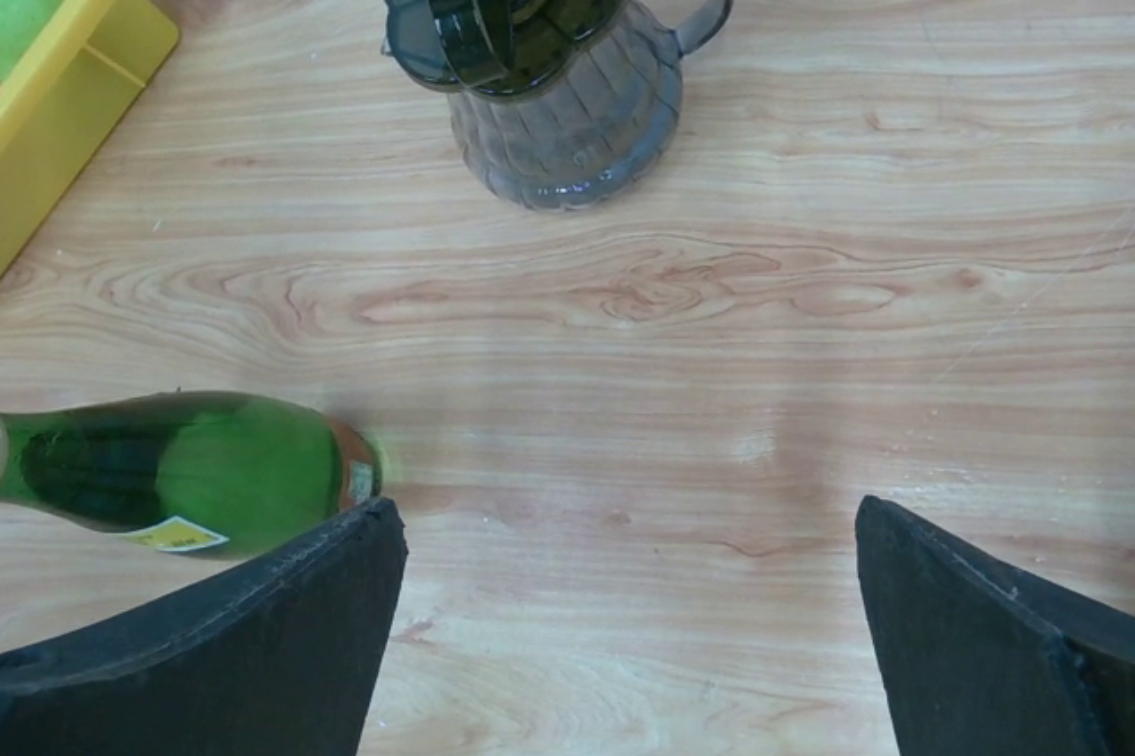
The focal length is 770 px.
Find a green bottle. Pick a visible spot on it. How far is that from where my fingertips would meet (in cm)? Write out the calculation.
Where the fingertips would meet: at (598, 516), depth ≈ 14.9 cm
Green bottle: at (204, 473), depth ≈ 26.2 cm
Ahead = object depth - fingertip depth = 26.2 - 14.9 = 11.3 cm
Right of the fingertips ≈ -14.0 cm
Down from the fingertips ≈ -0.1 cm
Straight-line distance = sqrt(ahead^2 + right^2 + down^2) = sqrt(11.3^2 + (-14.0)^2 + (-0.1)^2) = 18.0 cm
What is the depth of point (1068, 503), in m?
0.308
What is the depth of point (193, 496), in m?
0.260
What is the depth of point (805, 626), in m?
0.322
